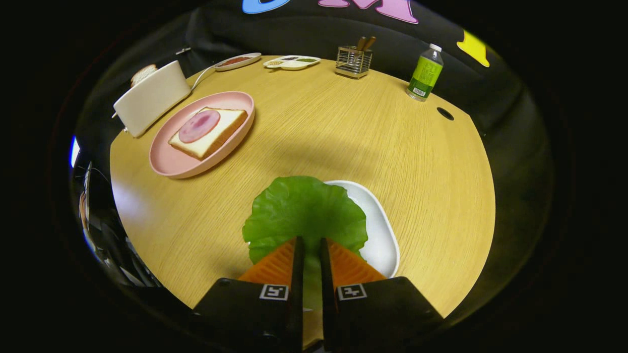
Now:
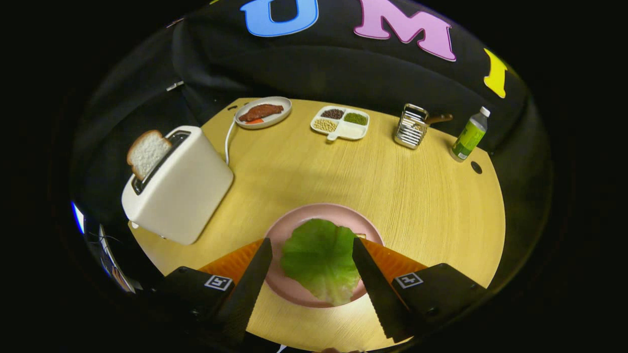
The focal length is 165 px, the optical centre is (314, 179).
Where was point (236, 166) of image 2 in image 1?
[196, 91]
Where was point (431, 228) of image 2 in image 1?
[336, 126]
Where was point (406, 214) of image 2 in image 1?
[305, 109]
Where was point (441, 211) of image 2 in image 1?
[361, 117]
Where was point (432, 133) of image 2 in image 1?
[390, 78]
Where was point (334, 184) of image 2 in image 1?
[251, 91]
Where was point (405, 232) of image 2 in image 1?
[294, 121]
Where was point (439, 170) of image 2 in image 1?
[378, 94]
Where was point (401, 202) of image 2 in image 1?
[306, 102]
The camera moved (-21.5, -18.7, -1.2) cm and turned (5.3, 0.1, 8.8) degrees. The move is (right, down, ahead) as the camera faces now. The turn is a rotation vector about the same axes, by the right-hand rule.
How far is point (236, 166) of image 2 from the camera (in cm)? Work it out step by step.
Match in image 1: (196, 91)
Lens distortion: too large to triangulate
Estimated depth ~ 37.8 cm
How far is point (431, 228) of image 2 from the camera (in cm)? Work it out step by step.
Match in image 1: (336, 126)
Lens distortion: too large to triangulate
Estimated depth ~ 25.7 cm
